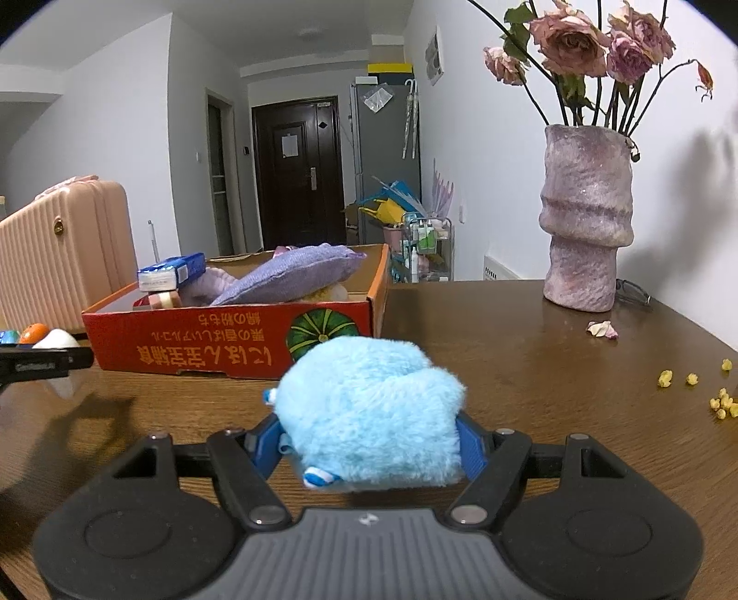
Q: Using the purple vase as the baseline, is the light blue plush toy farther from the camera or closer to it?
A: closer
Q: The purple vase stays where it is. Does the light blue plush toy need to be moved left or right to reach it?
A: right
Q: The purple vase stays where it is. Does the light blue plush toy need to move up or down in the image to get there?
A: up
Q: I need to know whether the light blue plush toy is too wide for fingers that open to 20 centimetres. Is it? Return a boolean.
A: false
